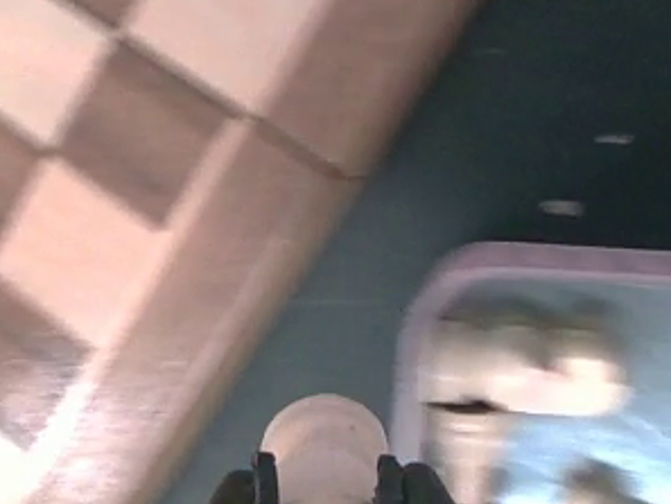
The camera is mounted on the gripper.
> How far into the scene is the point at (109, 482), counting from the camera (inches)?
The camera is 7.4in from the point at (109, 482).
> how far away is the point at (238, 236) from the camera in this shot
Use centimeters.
17.6cm.
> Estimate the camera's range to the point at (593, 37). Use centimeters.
18.4cm from the camera.
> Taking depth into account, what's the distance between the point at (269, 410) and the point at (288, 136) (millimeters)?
Around 67mm, point to point.
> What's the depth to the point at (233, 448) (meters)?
I'd estimate 0.208m.
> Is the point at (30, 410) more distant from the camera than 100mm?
yes
